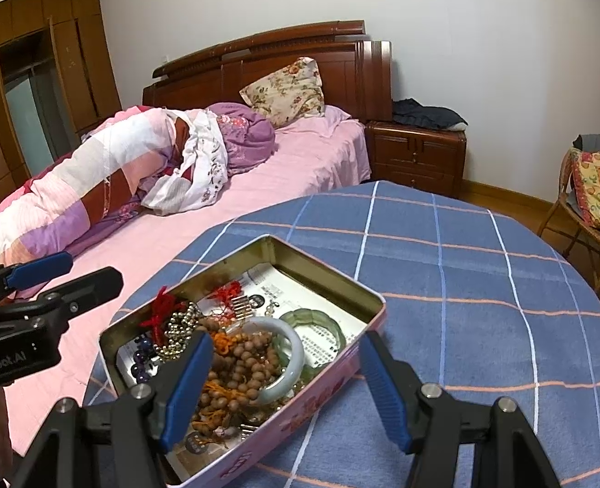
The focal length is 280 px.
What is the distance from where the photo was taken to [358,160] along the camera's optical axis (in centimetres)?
127.1

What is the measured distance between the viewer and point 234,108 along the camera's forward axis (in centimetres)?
105.8

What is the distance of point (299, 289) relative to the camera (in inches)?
10.82

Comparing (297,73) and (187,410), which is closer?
(187,410)

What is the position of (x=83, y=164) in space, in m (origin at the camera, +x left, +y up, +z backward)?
(0.610, 0.244, -0.606)

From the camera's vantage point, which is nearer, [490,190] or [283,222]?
[283,222]

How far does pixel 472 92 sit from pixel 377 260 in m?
1.644

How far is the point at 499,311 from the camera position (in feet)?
0.713

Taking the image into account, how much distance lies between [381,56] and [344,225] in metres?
1.366

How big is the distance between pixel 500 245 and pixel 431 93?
5.010 feet

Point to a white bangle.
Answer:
(293,361)

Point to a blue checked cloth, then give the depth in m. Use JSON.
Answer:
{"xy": [474, 294], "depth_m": 0.240}

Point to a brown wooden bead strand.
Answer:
[245,363]

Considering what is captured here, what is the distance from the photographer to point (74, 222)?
1.975 feet

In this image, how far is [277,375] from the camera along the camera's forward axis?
0.586 feet

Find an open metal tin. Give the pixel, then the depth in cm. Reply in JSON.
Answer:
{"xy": [291, 427], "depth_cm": 15.8}

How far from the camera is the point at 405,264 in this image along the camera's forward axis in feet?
0.940

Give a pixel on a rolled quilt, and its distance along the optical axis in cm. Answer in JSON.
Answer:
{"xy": [84, 189], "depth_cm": 60.9}

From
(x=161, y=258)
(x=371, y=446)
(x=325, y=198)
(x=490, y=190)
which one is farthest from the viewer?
(x=490, y=190)

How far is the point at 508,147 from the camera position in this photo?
1.333 meters

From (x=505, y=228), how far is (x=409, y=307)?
0.213m

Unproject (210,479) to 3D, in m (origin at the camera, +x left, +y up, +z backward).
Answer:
(0.048, -0.131, -0.111)
